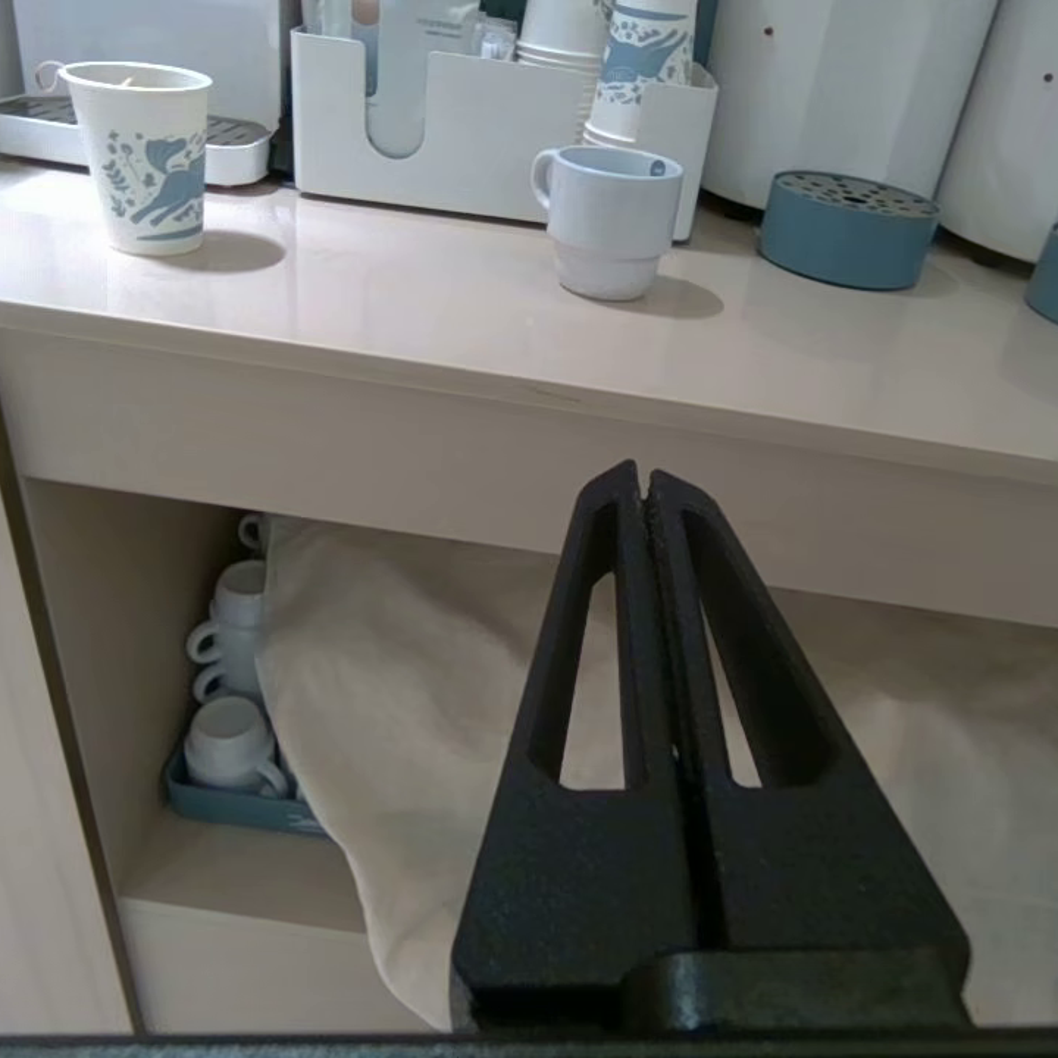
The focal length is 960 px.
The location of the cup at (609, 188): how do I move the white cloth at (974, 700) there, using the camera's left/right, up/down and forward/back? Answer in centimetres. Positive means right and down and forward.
[-29.8, -31.8, -22.4]

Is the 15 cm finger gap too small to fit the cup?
no

